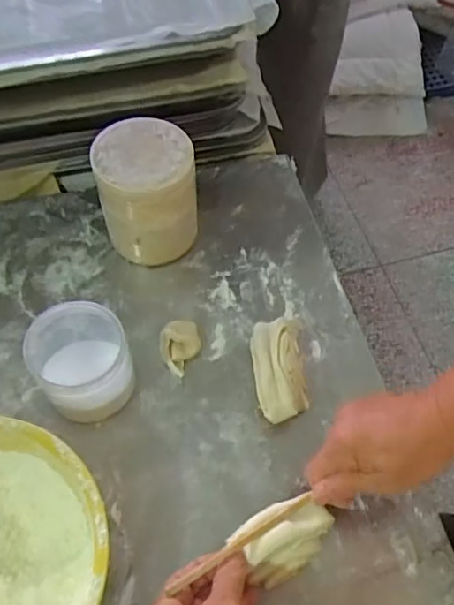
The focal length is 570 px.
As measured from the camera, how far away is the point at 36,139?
63.8cm

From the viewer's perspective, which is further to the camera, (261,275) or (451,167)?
(451,167)

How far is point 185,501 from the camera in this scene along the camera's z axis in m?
0.501

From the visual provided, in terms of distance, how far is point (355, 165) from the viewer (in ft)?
5.817

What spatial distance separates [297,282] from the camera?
618 mm

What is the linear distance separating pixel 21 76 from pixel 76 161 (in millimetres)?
131

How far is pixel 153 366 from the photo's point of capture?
564 millimetres

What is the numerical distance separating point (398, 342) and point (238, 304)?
966mm

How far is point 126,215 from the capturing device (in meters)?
0.559

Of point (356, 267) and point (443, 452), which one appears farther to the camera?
point (356, 267)

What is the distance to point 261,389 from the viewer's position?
51.7 cm

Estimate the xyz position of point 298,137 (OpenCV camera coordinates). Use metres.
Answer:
(0.181, -0.419, 1.447)

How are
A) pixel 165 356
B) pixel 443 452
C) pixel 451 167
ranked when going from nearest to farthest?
pixel 443 452, pixel 165 356, pixel 451 167

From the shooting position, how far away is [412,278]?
1558mm

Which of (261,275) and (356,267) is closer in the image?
(261,275)

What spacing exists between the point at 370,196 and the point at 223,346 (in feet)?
4.138

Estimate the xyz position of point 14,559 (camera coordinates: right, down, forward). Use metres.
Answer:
(-0.173, 0.210, 0.465)

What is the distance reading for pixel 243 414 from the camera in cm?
54.0

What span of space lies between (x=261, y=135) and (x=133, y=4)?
215 mm

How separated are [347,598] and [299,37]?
3.557ft

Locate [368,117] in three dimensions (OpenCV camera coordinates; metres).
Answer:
(0.453, -0.592, 1.813)

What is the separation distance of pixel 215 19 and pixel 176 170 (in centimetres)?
24.2

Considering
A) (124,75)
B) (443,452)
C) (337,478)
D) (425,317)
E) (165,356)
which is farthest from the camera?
(425,317)
